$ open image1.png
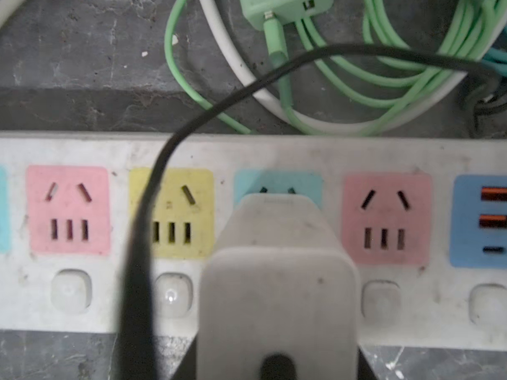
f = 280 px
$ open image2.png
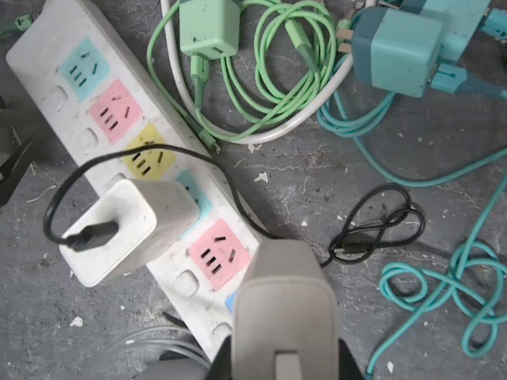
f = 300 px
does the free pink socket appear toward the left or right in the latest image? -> left
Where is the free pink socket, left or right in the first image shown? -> left
